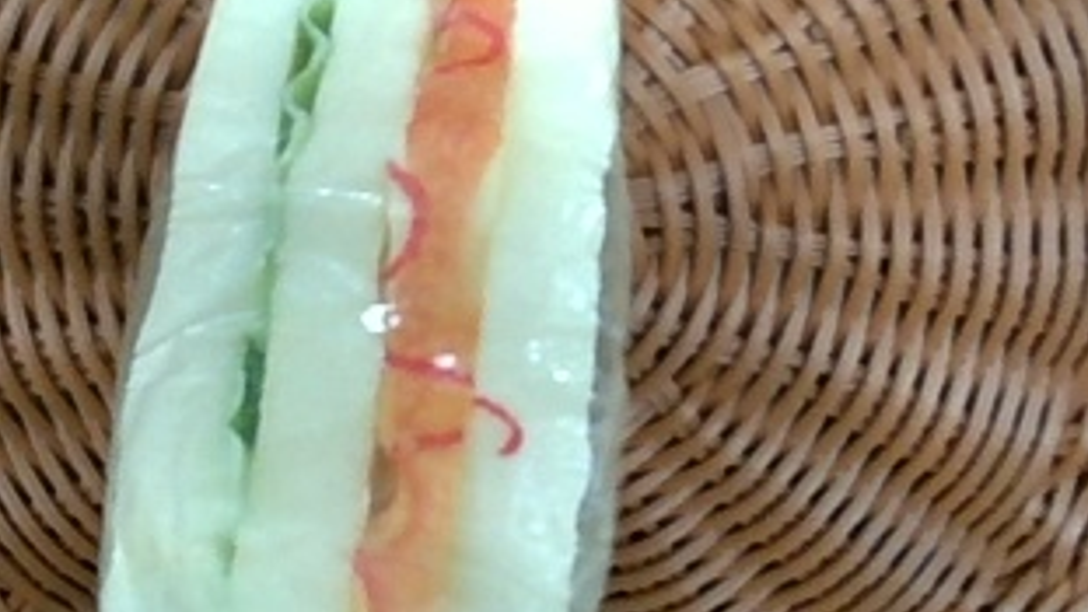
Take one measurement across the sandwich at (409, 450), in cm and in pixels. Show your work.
Real size ≈ 5.2 cm
Opposite edges: (118, 430), (614, 465)
Apparent size = √((614 - 118)² + (465 - 430)²) = 497 px
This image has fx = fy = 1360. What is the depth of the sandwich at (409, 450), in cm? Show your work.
Depth = focal length × real size / apparent size = 1360 × 5.2 / 497 = 14.2 cm
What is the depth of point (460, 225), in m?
0.15
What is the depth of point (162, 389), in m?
0.14
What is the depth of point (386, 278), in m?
0.14
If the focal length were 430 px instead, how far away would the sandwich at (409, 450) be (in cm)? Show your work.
Depth = focal length × real size / apparent size = 430 × 5.2 / 497 = 4.5 cm
